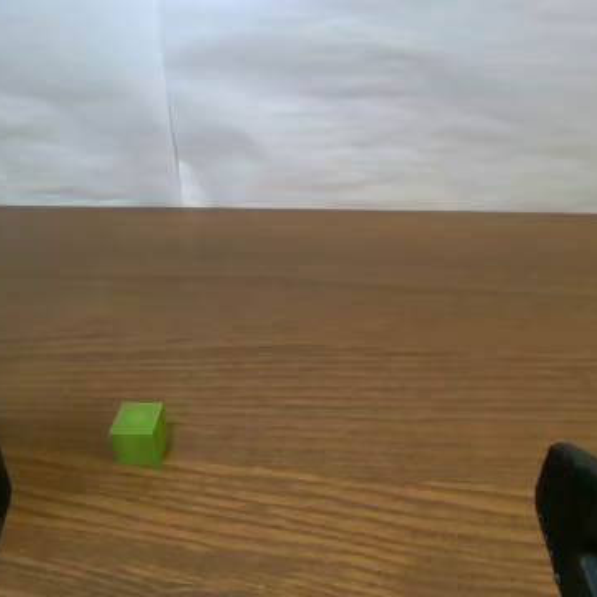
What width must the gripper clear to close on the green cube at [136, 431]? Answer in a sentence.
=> The green cube at [136, 431] measures 0.033 m across.
